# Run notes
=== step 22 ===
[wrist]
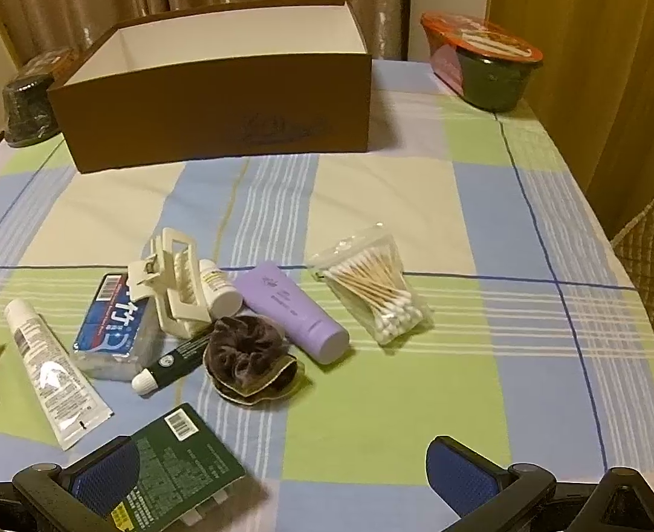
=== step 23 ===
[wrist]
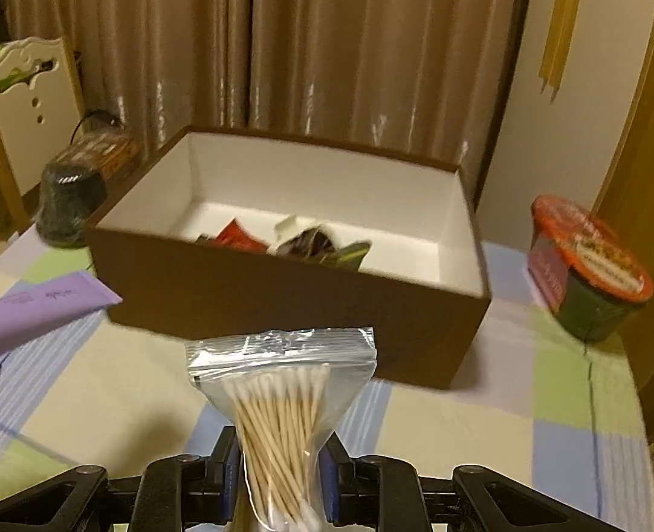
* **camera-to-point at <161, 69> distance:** 1.35 metres
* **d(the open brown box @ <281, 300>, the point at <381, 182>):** 0.24 metres
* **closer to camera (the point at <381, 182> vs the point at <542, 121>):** the point at <381, 182>
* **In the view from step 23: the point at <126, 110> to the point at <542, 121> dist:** 1.34 metres
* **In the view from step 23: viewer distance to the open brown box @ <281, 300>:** 0.35 metres
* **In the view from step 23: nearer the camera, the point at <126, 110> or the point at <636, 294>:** the point at <636, 294>
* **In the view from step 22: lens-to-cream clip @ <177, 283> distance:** 0.31 metres
